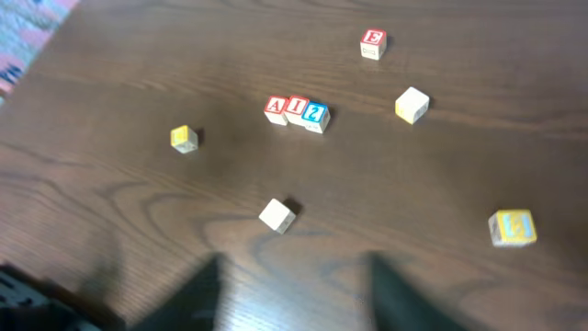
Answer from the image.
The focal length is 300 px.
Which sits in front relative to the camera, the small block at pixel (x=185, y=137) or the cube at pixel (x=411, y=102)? the cube
